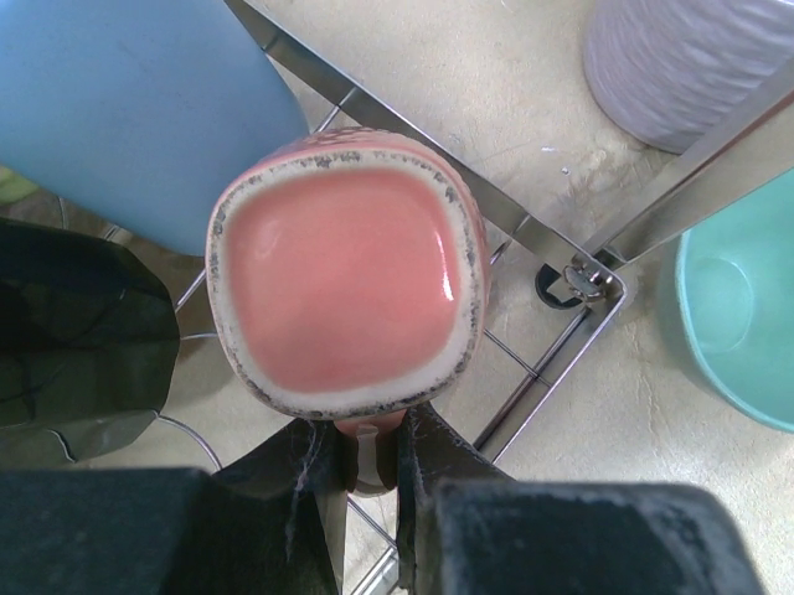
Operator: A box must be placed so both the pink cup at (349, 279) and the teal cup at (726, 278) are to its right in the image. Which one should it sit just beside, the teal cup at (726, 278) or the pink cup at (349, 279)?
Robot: the pink cup
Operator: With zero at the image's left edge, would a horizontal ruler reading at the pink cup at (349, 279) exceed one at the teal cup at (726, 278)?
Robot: no
